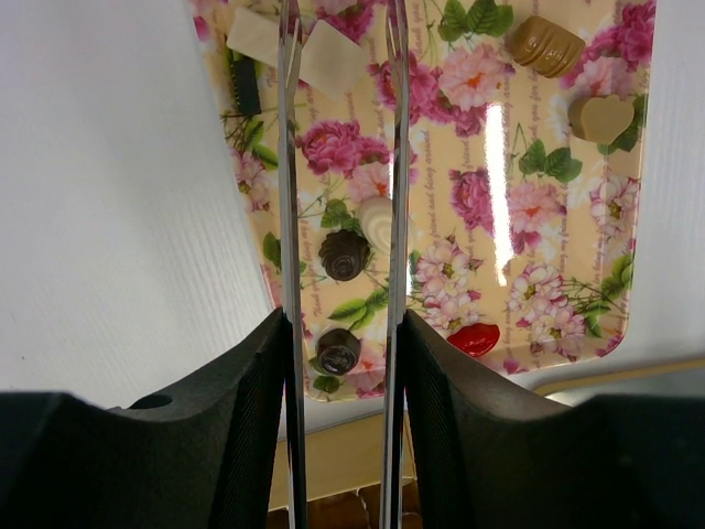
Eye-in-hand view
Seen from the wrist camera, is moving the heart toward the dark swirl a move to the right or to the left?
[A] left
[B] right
[A] left

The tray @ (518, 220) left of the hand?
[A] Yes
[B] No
[B] No

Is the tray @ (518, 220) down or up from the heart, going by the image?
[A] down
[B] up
[A] down

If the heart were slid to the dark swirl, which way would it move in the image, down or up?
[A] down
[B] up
[A] down

